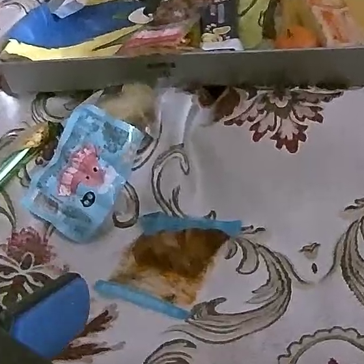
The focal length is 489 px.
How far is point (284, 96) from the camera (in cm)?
35.6
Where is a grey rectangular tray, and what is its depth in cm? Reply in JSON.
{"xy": [273, 66], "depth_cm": 36.1}
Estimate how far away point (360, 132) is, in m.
0.334
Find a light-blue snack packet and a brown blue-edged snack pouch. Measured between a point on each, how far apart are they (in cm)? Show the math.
Light-blue snack packet: at (80, 178), depth ~ 32.6 cm
Brown blue-edged snack pouch: at (177, 255), depth ~ 29.8 cm
Offset across the image ~ 8.6 cm
Depth offset = 32.6 - 29.8 = 2.8 cm
Straight-line distance = sqrt(offset across the image**2 + depth offset**2) = sqrt(8.6**2 + 2.8**2) = 9.0 cm
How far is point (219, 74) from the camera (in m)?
0.373
